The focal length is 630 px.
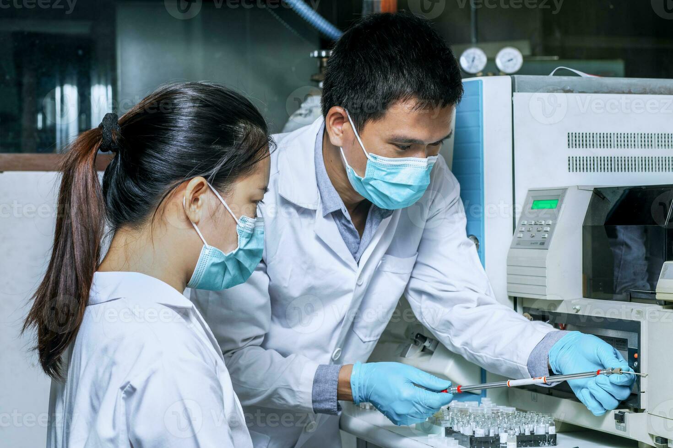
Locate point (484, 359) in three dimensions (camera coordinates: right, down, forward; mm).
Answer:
(315, 289, 1333)

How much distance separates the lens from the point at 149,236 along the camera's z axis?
919 mm

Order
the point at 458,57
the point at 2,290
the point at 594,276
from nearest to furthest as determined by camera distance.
the point at 594,276
the point at 2,290
the point at 458,57

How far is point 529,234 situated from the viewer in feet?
4.34

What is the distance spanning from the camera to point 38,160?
1.69 metres

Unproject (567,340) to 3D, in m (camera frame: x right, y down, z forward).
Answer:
(0.44, 0.22, 1.18)

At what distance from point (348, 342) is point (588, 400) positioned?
0.55 metres

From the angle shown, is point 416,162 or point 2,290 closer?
point 416,162

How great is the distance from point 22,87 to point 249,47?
1.04m

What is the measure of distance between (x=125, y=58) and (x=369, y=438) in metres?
2.23

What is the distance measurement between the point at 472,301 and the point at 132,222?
783 millimetres

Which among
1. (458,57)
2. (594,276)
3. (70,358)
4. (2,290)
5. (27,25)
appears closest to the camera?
(70,358)

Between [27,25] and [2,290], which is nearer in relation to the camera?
[2,290]

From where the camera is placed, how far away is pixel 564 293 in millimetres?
1258

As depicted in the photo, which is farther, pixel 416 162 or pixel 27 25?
pixel 27 25

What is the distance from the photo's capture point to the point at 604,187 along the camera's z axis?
1.26m

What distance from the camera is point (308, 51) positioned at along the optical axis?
126 inches

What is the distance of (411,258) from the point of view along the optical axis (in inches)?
58.4

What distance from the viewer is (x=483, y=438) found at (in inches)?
42.7

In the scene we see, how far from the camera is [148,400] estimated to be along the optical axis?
0.75 m

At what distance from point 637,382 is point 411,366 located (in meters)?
0.40

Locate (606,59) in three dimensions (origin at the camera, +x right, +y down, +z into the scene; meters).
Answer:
(1.53, -0.93, 3.54)

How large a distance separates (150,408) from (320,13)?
2.90 meters
